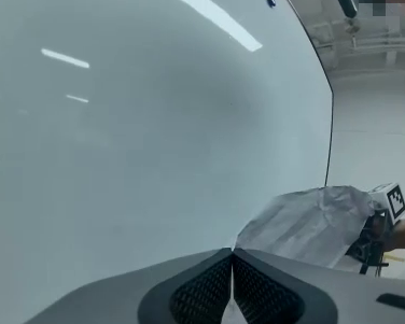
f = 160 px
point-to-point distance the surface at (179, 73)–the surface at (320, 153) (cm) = 68.7
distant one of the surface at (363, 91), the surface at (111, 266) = surface at (363, 91)
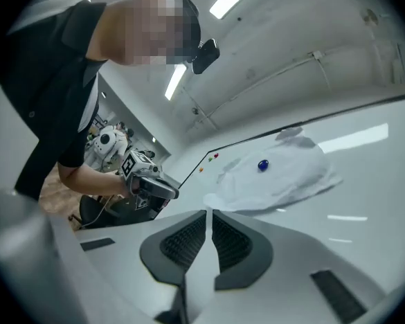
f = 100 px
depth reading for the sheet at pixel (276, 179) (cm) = 18.7
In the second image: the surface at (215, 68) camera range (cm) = 142.4
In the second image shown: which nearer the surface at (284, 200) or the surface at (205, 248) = surface at (284, 200)
